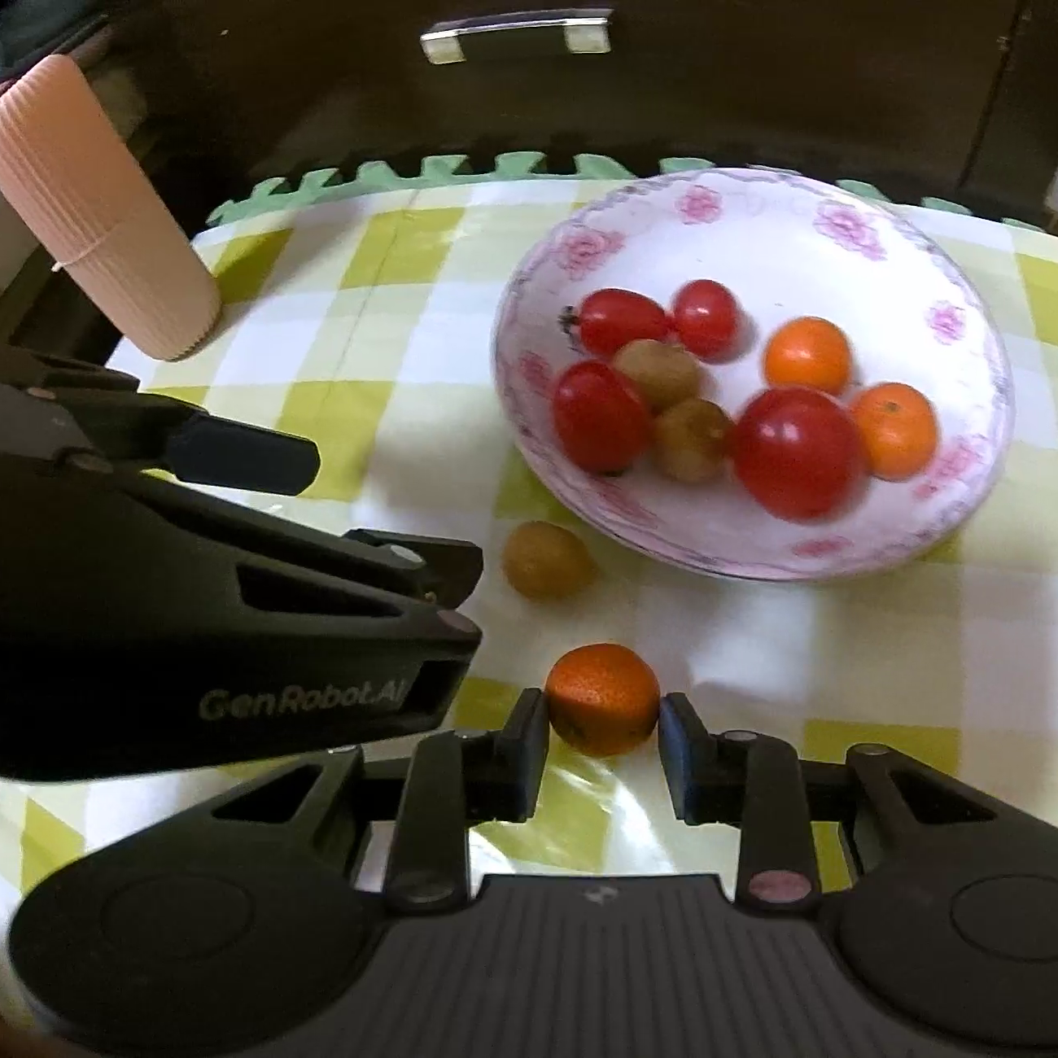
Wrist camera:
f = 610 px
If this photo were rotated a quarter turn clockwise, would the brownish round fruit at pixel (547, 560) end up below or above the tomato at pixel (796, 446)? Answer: Above
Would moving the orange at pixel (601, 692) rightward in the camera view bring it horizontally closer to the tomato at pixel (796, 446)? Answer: Yes
